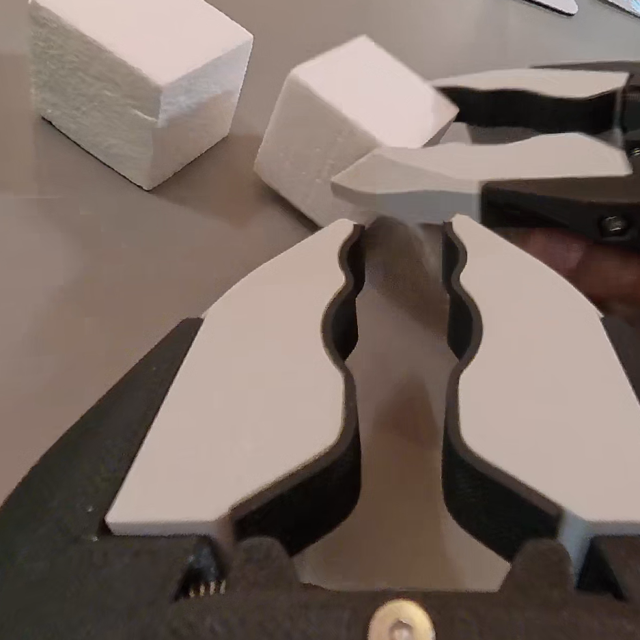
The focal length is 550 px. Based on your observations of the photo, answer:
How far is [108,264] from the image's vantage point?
190mm

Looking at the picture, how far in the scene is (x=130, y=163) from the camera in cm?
20.1

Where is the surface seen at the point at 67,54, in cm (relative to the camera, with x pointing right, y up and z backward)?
(-7.7, 8.5, -18.0)

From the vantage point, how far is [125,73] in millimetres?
173

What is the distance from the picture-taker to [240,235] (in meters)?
0.213

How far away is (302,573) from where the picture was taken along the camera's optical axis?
0.530 feet

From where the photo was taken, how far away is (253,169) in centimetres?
22.1

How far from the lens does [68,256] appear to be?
18.8 cm

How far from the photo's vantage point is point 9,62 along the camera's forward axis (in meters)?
0.220

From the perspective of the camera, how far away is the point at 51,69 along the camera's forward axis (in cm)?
18.8
